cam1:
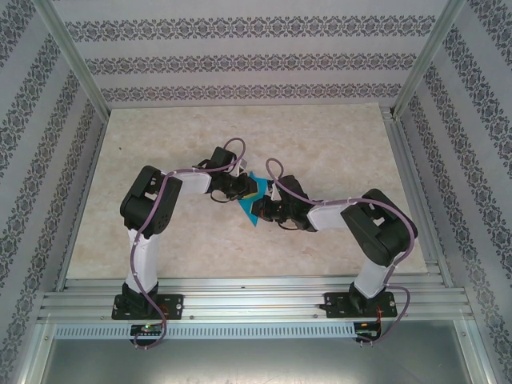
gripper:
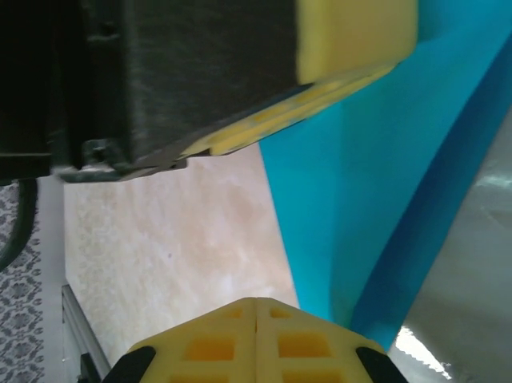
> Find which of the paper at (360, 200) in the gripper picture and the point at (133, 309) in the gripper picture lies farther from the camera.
The point at (133, 309) in the gripper picture.
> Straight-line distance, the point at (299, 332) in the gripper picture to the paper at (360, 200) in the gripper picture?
5.0cm.
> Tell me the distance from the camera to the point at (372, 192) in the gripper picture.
9.9cm.
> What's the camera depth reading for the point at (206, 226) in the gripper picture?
17.7cm.
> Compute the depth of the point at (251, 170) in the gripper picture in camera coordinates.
14.5cm.
